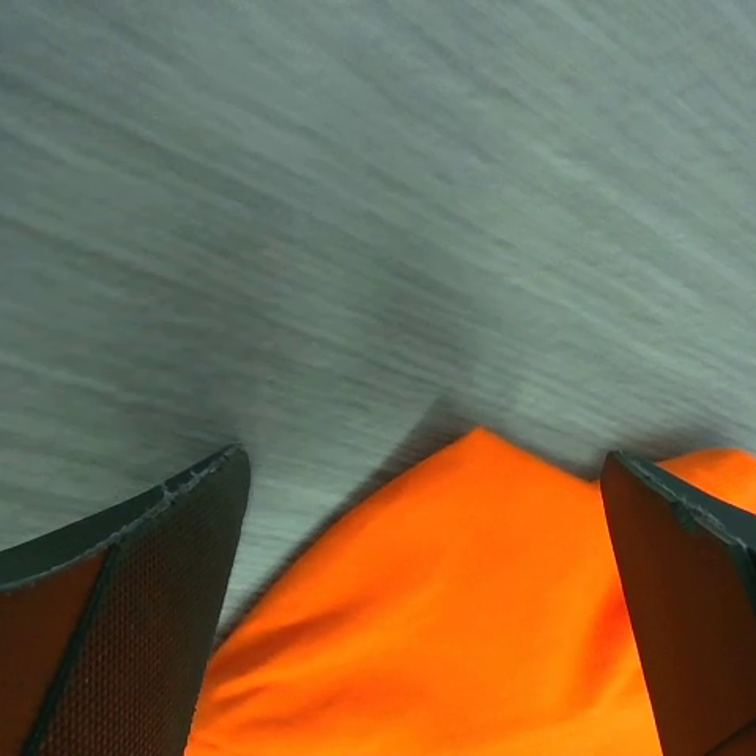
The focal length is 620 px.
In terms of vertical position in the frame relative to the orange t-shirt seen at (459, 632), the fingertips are further up.
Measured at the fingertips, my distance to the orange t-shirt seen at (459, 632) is 7 centimetres.
